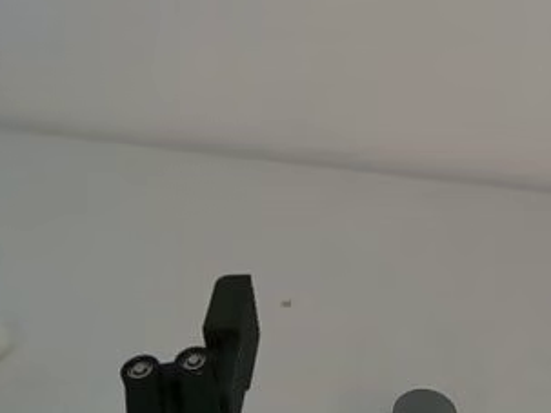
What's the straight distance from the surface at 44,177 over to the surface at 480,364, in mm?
311

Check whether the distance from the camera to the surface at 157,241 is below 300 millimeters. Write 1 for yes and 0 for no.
0

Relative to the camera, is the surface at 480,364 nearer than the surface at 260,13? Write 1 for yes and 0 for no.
1

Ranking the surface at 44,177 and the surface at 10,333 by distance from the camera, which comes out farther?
surface at 44,177

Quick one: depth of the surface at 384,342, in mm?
348

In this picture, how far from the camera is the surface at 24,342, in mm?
365

